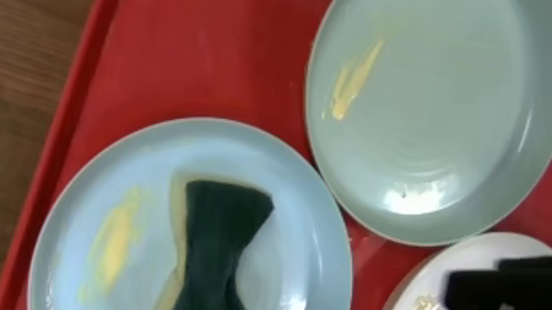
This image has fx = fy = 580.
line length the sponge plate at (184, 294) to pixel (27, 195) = 0.10 meters
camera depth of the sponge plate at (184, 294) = 0.32 meters
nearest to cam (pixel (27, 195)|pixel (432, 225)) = pixel (27, 195)
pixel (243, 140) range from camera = 0.32 meters
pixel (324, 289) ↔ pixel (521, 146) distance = 0.16 meters
